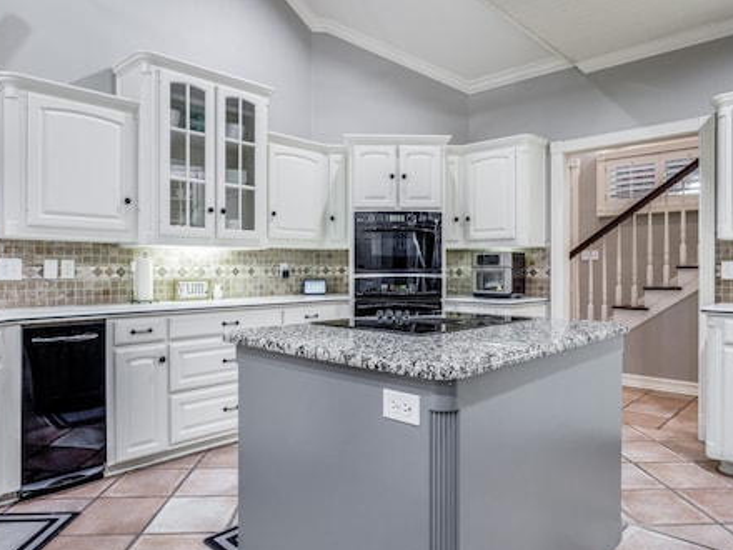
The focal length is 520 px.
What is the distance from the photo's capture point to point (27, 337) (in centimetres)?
245

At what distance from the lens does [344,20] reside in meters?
4.45

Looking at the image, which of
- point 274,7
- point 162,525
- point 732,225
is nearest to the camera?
point 162,525

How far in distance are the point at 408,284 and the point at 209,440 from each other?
72.2 inches

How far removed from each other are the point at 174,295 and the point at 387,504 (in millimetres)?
2659

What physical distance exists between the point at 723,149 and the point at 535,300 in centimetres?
176

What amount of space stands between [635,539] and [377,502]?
4.61 ft

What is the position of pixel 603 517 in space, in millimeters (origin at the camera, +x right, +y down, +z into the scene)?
(860, 878, 1859)

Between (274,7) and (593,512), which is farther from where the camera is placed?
(274,7)

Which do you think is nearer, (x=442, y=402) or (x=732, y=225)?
(x=442, y=402)

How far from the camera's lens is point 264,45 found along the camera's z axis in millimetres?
4123

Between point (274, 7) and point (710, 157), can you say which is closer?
point (710, 157)

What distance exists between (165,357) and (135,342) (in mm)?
190

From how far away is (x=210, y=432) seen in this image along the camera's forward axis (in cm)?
313

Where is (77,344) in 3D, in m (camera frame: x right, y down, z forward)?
(-1.42, 0.34, 2.58)

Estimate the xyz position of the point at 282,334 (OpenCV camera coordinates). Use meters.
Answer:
(-0.27, 0.19, 1.68)

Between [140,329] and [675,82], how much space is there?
391cm

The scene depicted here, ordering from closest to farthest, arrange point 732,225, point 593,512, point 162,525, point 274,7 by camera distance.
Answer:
point 593,512, point 162,525, point 732,225, point 274,7

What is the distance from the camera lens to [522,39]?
14.0 feet

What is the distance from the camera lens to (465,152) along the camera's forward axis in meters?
4.44

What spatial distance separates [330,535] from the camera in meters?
1.45

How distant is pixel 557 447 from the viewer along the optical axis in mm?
1599

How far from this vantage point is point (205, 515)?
2.32 metres
